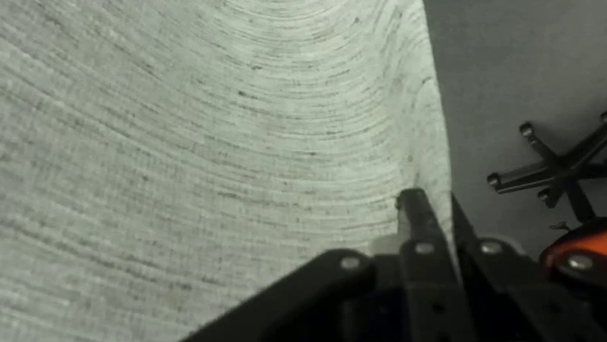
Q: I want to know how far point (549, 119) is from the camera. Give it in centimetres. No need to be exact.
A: 225 centimetres
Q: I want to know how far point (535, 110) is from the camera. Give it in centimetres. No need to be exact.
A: 221 centimetres
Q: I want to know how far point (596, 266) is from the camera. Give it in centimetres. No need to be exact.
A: 12 centimetres
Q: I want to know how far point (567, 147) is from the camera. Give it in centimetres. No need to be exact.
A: 240 centimetres
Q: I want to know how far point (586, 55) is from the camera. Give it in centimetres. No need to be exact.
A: 199 centimetres
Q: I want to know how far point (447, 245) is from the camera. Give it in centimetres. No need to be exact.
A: 13 centimetres
